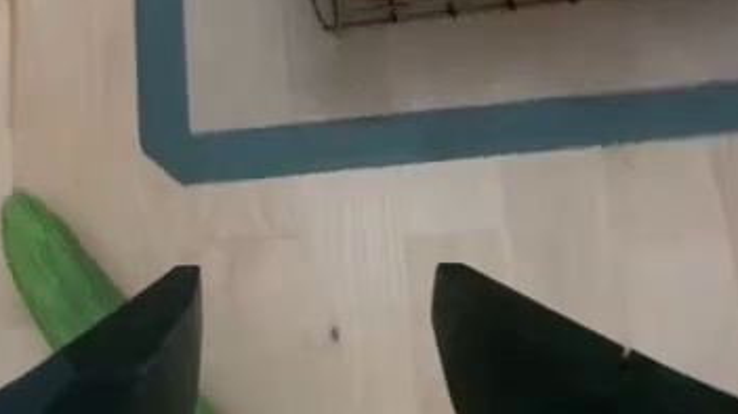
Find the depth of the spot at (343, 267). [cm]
around 31.3 centimeters
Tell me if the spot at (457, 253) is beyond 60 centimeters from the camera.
no
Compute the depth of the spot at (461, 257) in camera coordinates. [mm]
around 317 millimeters
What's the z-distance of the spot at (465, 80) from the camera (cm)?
around 33.3 centimeters
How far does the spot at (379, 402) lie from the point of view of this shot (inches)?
around 11.9 inches
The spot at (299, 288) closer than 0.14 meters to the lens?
no
